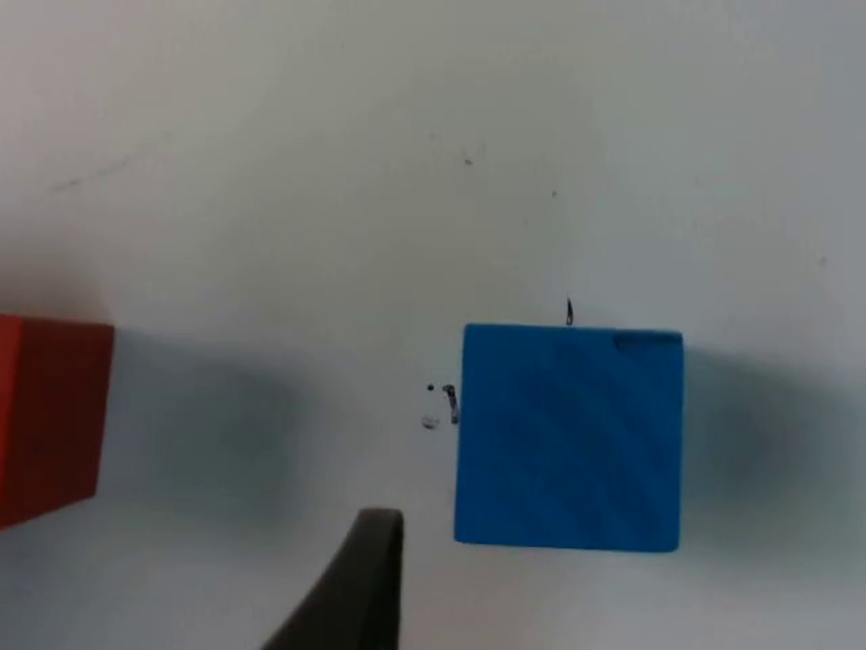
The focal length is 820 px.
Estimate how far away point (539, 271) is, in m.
0.240
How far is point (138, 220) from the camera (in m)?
0.248
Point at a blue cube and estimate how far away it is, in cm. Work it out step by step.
Location: (568, 435)
Endpoints: (459, 429), (682, 439)
Size in the image = √((682 - 459)² + (439 - 429)²) = 223 px
Real size ≈ 4.9 cm
Distance = focal length × real size / size in the image = 820 × 4.9 / 223 = 18.0 cm
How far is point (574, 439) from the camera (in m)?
0.185
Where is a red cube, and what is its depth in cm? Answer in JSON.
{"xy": [48, 416], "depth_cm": 20.8}
